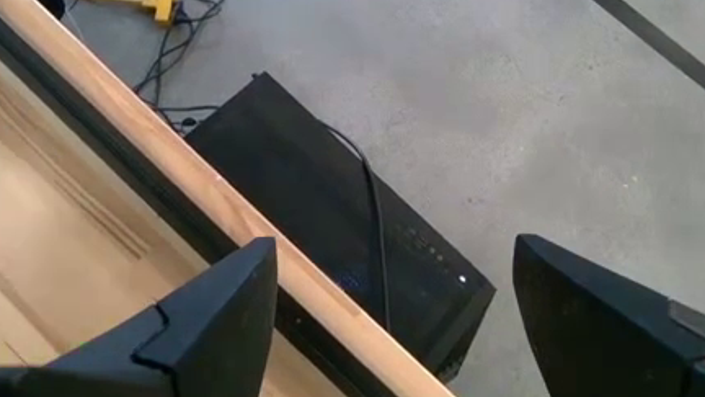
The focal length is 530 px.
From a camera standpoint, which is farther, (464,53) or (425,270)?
(464,53)

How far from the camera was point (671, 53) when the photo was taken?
4.964 feet

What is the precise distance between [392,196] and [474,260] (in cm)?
59.8

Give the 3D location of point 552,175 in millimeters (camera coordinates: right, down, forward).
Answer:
(514, -60, 1361)

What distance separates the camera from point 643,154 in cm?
141.5

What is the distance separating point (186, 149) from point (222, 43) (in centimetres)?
106.4

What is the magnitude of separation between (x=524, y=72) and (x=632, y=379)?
1471 mm

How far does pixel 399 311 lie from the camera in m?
0.701

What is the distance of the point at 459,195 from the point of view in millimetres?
1316

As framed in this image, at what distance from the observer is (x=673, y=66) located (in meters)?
1.502

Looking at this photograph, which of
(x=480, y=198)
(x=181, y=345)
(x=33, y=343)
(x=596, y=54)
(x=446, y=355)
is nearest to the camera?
(x=181, y=345)

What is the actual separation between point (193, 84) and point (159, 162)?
3.347ft

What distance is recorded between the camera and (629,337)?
0.228ft

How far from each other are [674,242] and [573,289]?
59.49 inches

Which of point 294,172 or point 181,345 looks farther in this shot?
point 294,172

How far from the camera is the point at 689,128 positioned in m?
1.458

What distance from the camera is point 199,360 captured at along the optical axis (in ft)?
0.224

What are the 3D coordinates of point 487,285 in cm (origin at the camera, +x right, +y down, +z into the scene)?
(18.4, 11.7, 73.3)

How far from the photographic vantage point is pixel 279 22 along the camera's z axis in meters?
1.367

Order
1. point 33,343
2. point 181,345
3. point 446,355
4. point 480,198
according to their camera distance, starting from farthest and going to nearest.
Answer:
point 480,198, point 446,355, point 33,343, point 181,345

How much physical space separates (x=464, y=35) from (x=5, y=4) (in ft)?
4.089

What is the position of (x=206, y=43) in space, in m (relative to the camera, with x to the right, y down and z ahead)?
(-0.373, -0.397, 1.330)

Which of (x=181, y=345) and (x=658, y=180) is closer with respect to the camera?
(x=181, y=345)
